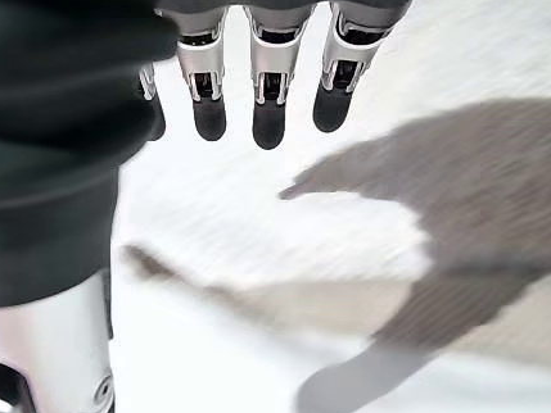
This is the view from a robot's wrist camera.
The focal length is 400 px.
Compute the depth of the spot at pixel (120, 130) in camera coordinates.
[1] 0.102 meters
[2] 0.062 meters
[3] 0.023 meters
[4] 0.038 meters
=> 2
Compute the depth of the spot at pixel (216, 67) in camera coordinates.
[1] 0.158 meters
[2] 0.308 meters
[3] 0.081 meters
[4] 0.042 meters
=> 1
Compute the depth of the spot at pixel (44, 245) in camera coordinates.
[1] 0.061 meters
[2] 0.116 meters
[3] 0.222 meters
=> 1
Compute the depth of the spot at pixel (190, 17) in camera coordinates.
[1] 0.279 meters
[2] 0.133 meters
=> 2
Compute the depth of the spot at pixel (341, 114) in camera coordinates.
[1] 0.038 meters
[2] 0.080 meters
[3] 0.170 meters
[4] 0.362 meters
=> 3
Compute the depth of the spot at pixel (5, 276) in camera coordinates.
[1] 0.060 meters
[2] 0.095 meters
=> 1
